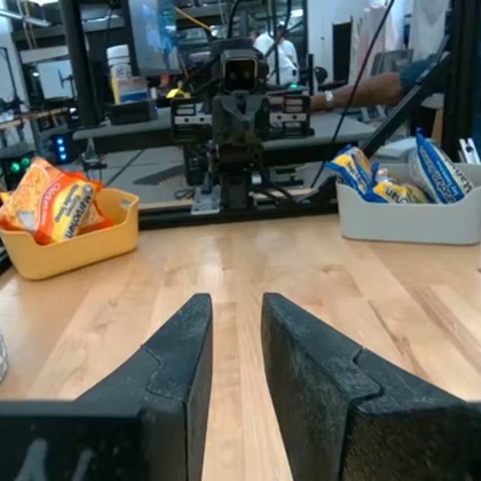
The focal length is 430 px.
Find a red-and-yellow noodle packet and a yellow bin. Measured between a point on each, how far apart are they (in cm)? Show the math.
Red-and-yellow noodle packet: at (50, 209), depth ≈ 61.0 cm
Yellow bin: at (40, 261), depth ≈ 59.2 cm
Gap in the image plane ≈ 7.3 cm
Depth gap = 61.0 - 59.2 = 1.8 cm
Distance = sqrt(gap in the image plane^2 + depth gap^2) = sqrt(7.3^2 + 1.8^2) = 7.5 cm
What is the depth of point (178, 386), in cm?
6.3
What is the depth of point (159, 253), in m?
0.65
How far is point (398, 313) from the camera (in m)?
0.43
